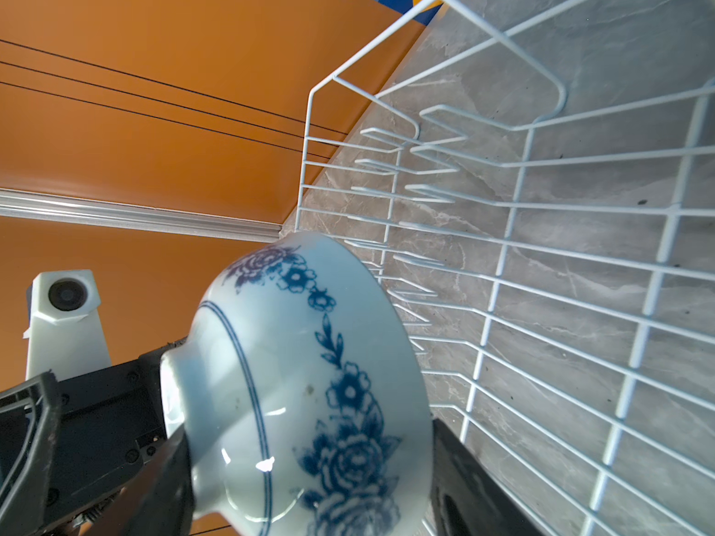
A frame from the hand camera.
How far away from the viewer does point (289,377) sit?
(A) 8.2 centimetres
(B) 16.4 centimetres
A
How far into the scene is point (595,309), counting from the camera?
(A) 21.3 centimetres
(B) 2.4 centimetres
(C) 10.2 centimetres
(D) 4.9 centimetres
A
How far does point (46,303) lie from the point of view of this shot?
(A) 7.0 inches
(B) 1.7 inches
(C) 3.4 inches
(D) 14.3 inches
A
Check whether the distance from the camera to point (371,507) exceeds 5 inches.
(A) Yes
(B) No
B
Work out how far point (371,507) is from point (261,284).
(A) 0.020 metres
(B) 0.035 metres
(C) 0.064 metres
C
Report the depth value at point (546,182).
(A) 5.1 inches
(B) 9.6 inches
B
